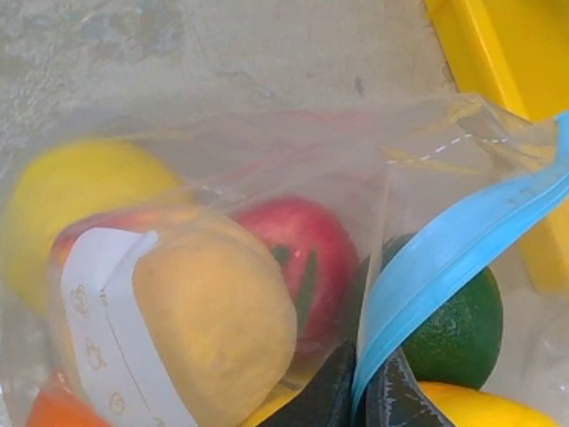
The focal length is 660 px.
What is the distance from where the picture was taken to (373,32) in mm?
380

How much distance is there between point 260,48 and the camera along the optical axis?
14.50 inches

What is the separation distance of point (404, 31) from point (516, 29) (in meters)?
0.073

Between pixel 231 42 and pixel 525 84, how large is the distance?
0.573ft

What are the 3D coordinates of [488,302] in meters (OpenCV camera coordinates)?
(0.079, 0.034, 0.245)

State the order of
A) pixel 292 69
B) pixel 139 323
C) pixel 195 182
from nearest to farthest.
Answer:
pixel 139 323
pixel 195 182
pixel 292 69

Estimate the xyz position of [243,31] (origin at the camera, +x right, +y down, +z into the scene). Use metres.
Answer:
(-0.020, -0.098, 0.369)

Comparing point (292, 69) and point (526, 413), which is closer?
point (526, 413)

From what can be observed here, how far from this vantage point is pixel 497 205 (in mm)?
125

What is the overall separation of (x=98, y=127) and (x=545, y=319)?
257 mm

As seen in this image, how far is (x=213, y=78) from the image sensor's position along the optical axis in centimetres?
36.0

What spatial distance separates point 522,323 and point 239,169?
0.175m

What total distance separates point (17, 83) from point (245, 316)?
0.649 ft

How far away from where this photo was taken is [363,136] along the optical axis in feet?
1.177

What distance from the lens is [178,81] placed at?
0.357 m

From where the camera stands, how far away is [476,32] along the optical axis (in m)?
0.319

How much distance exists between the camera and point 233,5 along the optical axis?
37.2 centimetres

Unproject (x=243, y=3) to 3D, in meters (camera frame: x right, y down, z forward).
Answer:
(-0.020, -0.114, 0.373)

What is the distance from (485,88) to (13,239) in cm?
23.3

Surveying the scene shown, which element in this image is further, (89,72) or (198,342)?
(89,72)

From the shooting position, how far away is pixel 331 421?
0.305ft

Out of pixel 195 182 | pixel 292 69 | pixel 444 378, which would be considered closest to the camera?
pixel 444 378

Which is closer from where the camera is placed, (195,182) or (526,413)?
(526,413)
